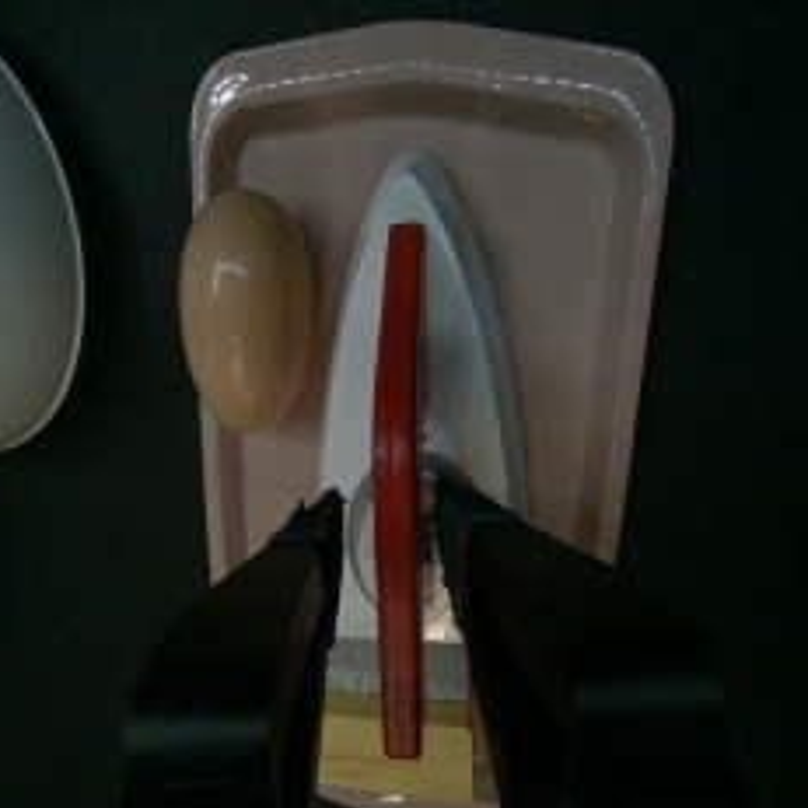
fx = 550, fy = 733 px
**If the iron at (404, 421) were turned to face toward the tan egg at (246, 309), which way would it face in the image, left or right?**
left

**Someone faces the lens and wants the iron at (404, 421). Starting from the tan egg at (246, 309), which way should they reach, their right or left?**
left

